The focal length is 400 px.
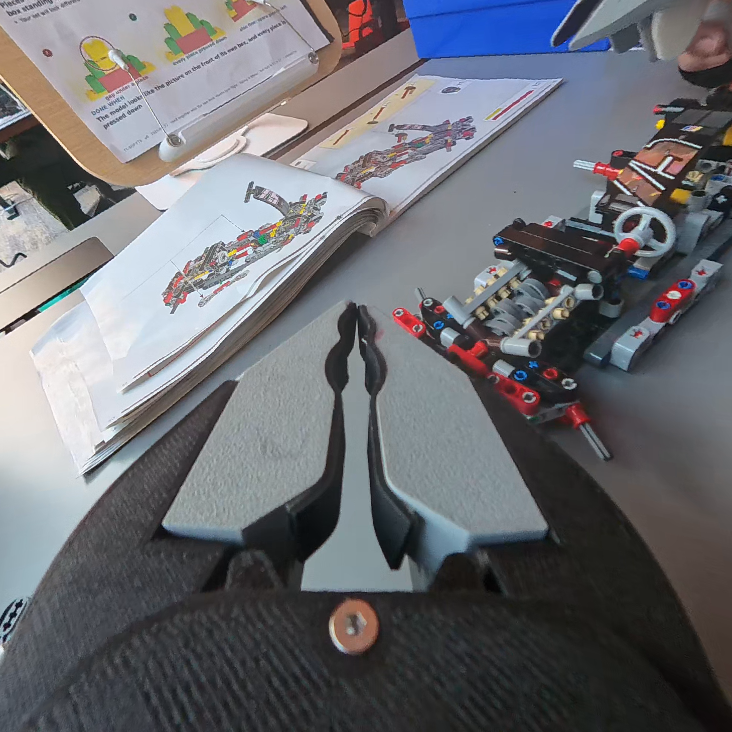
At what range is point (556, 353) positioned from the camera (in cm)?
17.8

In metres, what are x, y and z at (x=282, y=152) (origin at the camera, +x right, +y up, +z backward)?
(-0.104, 0.267, -0.483)

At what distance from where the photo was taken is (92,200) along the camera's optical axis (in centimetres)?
200.2

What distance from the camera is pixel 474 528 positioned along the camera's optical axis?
0.220 ft

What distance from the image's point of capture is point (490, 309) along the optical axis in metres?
0.19

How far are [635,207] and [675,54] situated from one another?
0.18 m

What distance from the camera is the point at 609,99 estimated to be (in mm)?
343

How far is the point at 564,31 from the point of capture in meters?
0.25

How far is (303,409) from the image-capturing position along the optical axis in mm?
88

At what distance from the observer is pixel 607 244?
0.17 meters

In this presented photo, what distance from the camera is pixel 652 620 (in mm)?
57

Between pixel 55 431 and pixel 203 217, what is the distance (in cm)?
21.0

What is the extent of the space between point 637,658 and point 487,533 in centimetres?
2.2

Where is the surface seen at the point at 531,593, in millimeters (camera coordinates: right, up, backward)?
(23, -31, -59)

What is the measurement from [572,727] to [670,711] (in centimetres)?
1.2

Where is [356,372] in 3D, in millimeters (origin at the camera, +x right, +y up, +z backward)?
(-5, -2, -231)

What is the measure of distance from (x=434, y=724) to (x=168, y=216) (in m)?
0.43

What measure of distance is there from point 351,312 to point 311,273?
0.566ft
